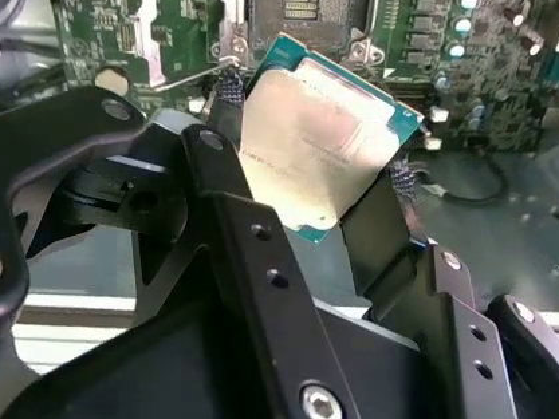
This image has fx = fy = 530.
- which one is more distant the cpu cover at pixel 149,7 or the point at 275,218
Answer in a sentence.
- Checking the cpu cover at pixel 149,7 against the point at 275,218, the farther from the camera turns out to be the cpu cover at pixel 149,7.
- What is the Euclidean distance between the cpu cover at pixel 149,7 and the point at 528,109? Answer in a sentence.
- The distance separating the cpu cover at pixel 149,7 and the point at 528,109 is roughly 9.4 inches.
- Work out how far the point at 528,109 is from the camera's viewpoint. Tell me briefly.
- The point at 528,109 sits 13.2 inches from the camera.
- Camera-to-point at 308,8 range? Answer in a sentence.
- Along the camera's viewing axis, the point at 308,8 is 11.6 inches out.
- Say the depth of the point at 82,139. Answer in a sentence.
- The range from the camera to the point at 82,139 is 3.5 inches.
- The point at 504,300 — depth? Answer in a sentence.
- The camera's distance to the point at 504,300 comes out to 4.6 inches.
